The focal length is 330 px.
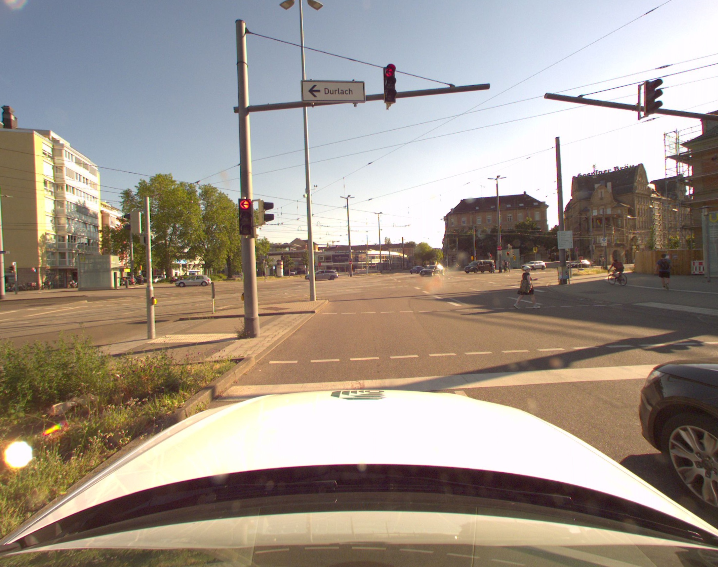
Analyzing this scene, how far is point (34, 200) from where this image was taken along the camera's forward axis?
45.6 meters

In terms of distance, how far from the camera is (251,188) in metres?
7.50

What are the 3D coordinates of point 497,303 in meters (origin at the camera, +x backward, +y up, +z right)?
(-13.90, -0.80, 5.83)

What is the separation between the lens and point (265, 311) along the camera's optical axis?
11716mm

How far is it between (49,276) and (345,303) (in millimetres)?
57978

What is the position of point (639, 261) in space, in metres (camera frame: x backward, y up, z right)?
(-30.85, 2.04, 26.18)

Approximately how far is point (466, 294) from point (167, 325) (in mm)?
14606

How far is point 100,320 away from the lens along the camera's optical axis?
38.6 ft

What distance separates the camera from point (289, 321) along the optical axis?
9.59 m

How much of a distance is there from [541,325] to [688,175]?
101 ft

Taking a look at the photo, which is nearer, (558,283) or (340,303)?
(340,303)

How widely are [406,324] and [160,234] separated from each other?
2328 inches

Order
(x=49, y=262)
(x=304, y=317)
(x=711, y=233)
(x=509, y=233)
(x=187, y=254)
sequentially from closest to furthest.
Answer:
(x=304, y=317) < (x=711, y=233) < (x=49, y=262) < (x=187, y=254) < (x=509, y=233)

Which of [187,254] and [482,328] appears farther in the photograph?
[187,254]

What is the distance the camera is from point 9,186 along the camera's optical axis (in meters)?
44.6

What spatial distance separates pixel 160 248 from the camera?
61.5m

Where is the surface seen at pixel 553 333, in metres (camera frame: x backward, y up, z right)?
(-7.55, -1.12, 4.42)

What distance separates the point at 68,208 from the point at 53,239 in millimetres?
5496

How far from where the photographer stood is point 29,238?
45.6 meters

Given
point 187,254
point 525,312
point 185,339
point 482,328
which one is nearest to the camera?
point 185,339

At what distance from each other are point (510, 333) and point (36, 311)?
21191mm

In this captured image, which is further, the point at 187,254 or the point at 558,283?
the point at 187,254

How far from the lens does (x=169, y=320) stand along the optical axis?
11179 millimetres
